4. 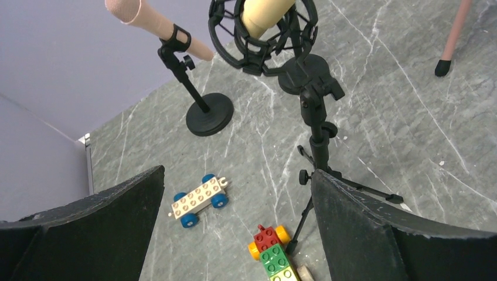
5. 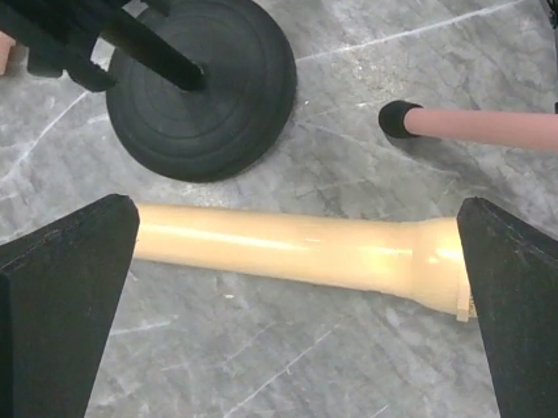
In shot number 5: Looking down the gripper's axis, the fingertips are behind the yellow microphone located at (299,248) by 5.8 centimeters.
